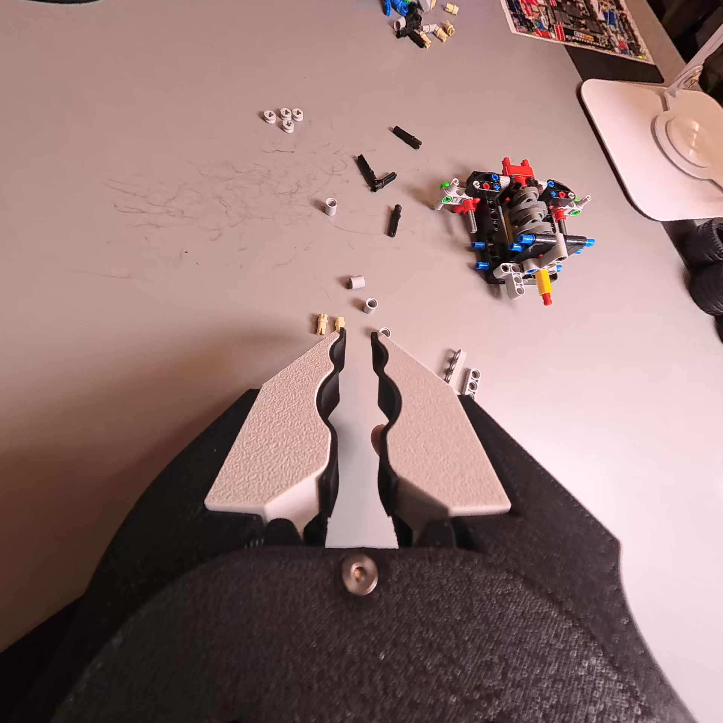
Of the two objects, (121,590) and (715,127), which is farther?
(715,127)

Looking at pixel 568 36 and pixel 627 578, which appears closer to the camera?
pixel 627 578

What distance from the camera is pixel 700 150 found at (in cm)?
31.2

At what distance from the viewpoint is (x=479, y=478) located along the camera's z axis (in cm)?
6.9

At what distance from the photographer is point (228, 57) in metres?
0.21

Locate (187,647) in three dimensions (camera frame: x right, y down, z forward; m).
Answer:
(-0.024, 0.040, 0.042)

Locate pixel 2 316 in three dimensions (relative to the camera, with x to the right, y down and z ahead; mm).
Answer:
(-170, -21, 143)

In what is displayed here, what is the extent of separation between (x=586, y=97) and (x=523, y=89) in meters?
0.07

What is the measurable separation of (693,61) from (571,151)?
0.18 meters

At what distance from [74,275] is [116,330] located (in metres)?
0.04

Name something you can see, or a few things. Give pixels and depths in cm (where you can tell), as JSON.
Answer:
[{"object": "instruction booklet", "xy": [575, 23], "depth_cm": 33.9}, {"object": "grey bush", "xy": [385, 332]}]

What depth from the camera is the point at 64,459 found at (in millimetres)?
135

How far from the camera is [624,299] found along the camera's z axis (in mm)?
245

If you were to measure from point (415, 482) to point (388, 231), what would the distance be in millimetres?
182

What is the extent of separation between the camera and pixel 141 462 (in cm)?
14.1

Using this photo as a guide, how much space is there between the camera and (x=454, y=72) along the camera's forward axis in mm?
269

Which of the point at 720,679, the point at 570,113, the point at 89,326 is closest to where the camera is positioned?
the point at 89,326

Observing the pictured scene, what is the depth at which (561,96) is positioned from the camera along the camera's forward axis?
0.978ft
